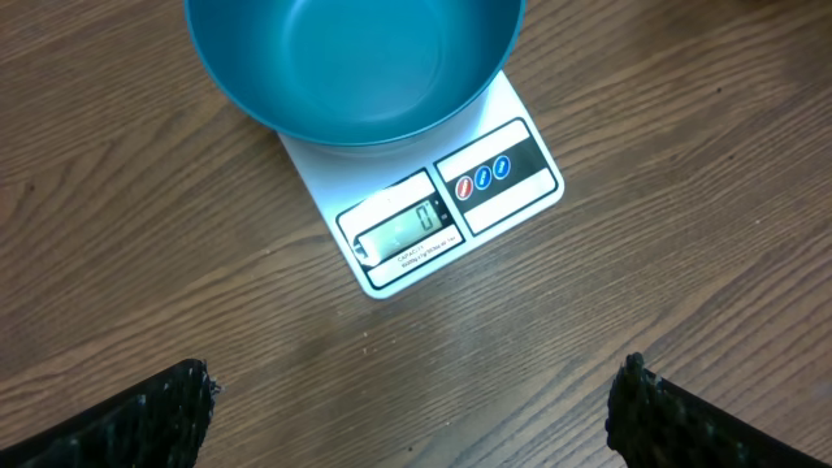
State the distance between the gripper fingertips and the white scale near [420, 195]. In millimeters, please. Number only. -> 190
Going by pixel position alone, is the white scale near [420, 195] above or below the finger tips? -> above
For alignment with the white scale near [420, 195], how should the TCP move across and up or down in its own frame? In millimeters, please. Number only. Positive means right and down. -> [2, 26]
